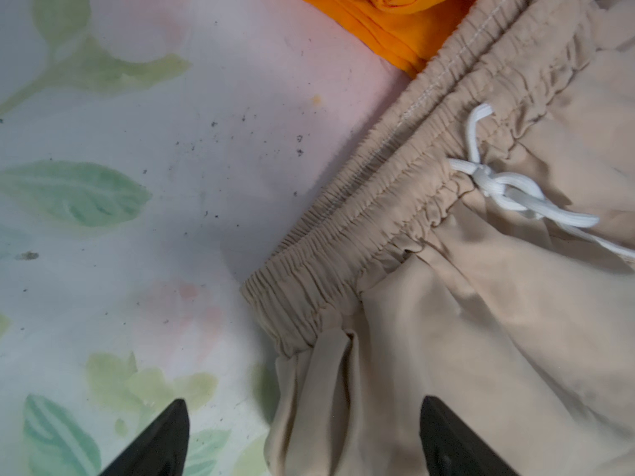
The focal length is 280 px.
The beige waistband at (511,57) is located 7.2 inches from the end effector's fingertips.
The gap between the jaw tips and the white drawstring at (511,189) is about 5.7 inches.
The beige shorts at (416,293) is located 3.0 inches from the end effector's fingertips.
